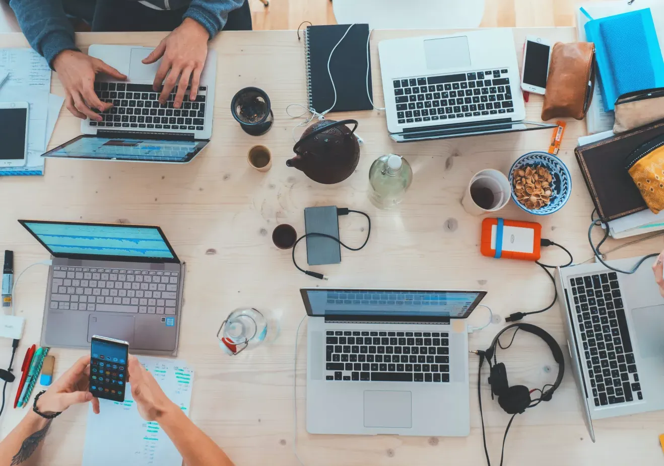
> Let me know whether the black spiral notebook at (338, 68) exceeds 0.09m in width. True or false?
True.
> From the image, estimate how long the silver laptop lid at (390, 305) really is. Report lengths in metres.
0.35
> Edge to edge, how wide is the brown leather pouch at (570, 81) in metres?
0.11
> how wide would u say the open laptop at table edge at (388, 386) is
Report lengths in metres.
0.35
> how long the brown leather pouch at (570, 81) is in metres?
0.17
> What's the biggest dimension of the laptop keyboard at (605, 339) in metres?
0.28
